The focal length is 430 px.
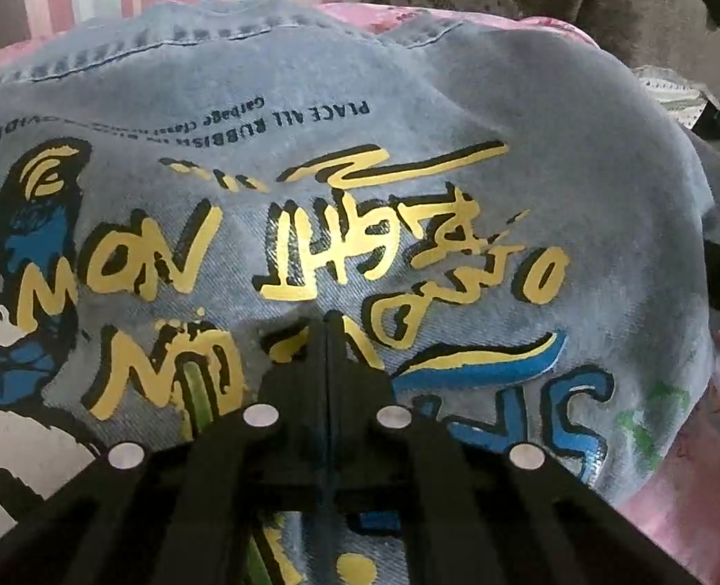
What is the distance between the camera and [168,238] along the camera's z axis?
0.346 ft

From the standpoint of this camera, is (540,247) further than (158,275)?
Yes

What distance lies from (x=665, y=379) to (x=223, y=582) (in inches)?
5.30

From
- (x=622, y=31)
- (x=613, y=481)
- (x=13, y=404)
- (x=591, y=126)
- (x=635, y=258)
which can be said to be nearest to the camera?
(x=13, y=404)

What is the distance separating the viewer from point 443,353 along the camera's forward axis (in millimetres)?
113

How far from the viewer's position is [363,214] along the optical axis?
0.416ft

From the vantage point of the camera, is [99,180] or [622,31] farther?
[622,31]

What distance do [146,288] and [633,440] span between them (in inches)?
5.83

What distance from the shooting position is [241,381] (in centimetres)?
10.0

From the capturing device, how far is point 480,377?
0.111 metres

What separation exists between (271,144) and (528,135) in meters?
0.100

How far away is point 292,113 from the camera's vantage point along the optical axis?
0.466ft

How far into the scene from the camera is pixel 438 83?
165 millimetres

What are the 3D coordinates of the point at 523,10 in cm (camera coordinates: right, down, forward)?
(20.8, -32.5, 40.3)

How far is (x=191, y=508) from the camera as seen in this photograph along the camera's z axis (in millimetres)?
55

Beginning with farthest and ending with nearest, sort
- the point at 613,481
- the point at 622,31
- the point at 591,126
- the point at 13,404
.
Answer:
the point at 622,31, the point at 591,126, the point at 613,481, the point at 13,404

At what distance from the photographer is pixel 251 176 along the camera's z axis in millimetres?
125

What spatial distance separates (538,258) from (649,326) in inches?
1.89

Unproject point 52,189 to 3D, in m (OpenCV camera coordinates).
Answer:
(-0.094, -0.029, 0.104)

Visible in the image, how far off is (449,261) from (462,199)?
0.025 meters

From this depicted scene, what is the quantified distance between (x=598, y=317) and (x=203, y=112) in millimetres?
153

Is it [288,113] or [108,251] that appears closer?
[108,251]

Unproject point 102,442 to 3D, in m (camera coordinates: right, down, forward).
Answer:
(-0.059, 0.038, 0.083)
